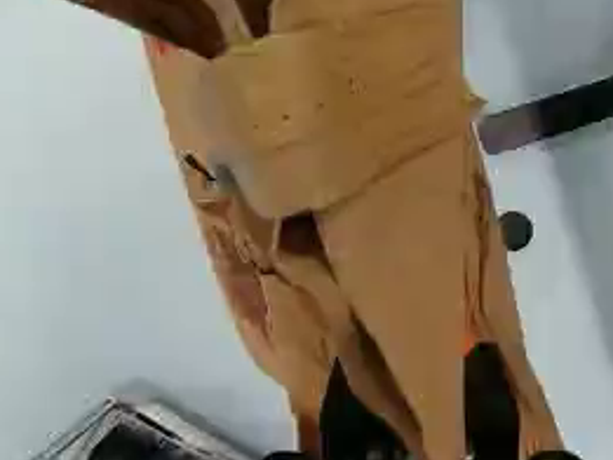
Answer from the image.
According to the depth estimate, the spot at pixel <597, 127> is 937 mm from the camera.
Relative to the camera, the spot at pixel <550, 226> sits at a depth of 970 mm.
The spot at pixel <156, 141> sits 1049 mm from the camera.
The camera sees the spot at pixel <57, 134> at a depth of 1070 mm.
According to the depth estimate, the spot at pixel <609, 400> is 990 mm from the camera.
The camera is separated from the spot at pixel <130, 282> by 1084 mm.
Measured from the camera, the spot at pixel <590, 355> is 986 mm away.
